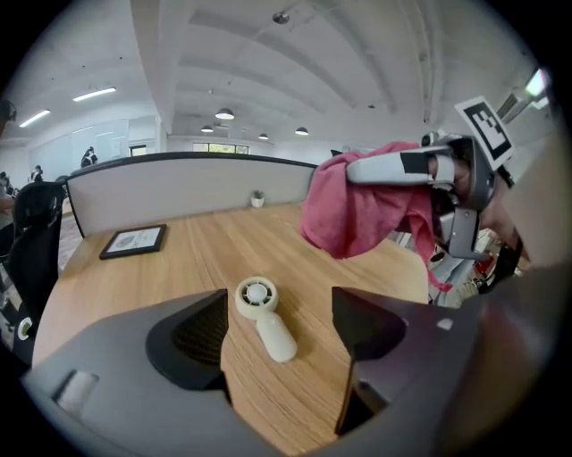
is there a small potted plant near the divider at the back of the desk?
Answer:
yes, there's a little plant in a white pot there.
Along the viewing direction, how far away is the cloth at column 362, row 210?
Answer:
~4.7 inches
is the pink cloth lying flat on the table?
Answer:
no, it's held up in the air
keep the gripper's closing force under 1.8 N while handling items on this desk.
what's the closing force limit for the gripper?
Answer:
the closing force has to stay under 1.8 N.
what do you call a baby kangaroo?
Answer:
a joey
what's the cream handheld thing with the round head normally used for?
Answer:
it's a small fan, used for blowing air to cool yourself down.
